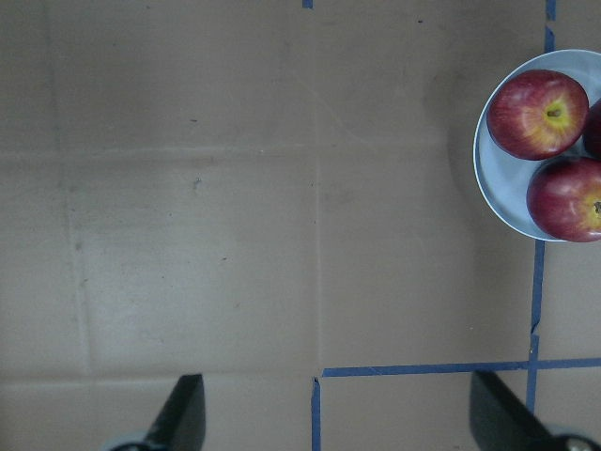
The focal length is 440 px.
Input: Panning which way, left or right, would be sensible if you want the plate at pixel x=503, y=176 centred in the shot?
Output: right
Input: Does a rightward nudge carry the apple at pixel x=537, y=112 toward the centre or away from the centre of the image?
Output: away from the centre
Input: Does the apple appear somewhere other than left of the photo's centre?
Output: yes
